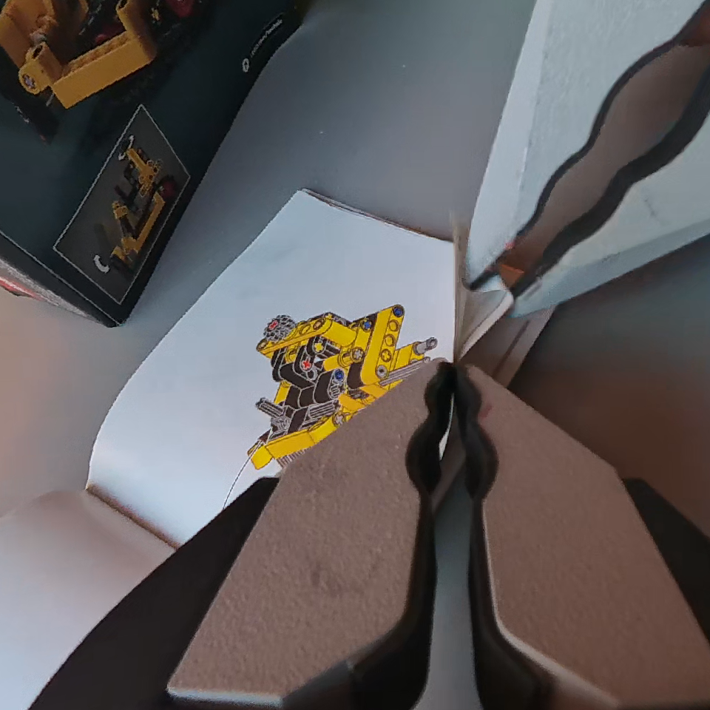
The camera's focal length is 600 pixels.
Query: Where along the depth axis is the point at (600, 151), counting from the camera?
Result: approx. 19.0 centimeters
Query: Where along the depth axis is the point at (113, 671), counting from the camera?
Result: approx. 6.9 centimeters
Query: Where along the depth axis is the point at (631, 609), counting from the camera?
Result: approx. 6.6 centimeters
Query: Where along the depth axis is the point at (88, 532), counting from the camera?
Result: approx. 15.9 centimeters
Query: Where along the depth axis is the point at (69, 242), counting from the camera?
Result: approx. 19.1 centimeters
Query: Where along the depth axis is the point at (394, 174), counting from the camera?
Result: approx. 20.9 centimeters
